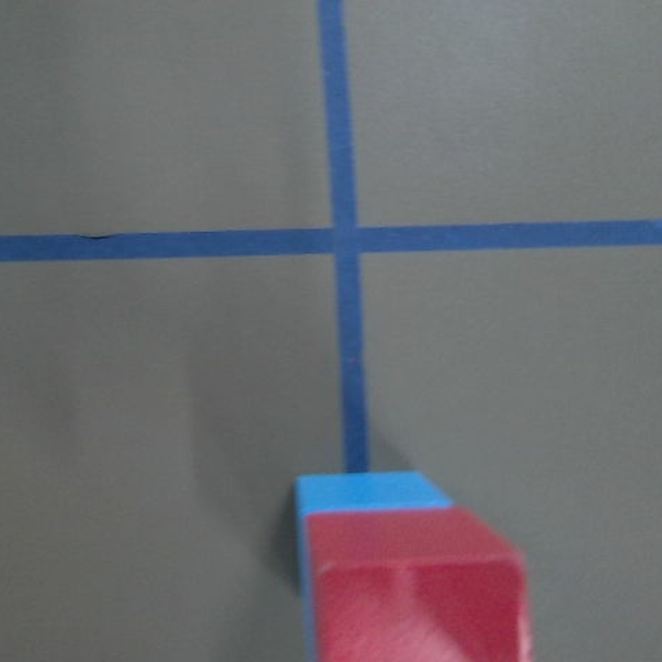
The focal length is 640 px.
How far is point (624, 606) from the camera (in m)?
0.253
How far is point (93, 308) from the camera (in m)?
0.247
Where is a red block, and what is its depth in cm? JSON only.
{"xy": [413, 585], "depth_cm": 15.1}
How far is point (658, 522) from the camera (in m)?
0.253
